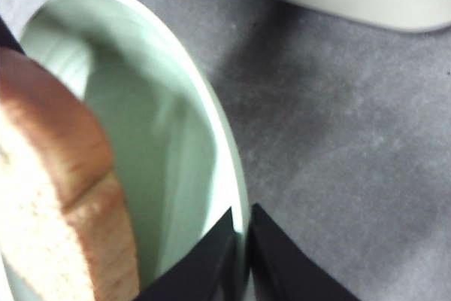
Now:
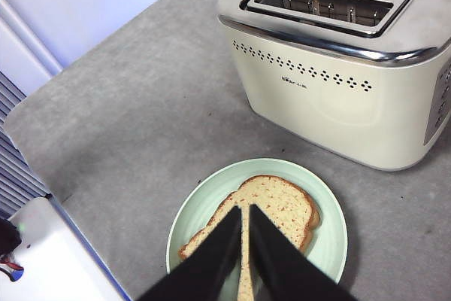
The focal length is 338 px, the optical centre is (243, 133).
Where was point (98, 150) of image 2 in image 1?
hidden
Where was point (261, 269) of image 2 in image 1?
on the gripper
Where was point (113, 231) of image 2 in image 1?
hidden
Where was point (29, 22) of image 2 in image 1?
out of view
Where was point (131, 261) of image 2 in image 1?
hidden
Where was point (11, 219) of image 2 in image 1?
out of view
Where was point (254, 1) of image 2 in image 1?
out of view
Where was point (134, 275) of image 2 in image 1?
hidden
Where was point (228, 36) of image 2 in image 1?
out of view
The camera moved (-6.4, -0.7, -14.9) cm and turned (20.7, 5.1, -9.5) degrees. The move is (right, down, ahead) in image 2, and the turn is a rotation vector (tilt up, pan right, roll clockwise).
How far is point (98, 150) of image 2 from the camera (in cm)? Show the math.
Same point in image 1: hidden, so can't triangulate
Depth by eye ~ 55.9 cm
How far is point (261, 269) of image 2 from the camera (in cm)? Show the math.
Same point in image 1: it moves with the camera, so can't triangulate
Depth by eye ~ 9.0 cm
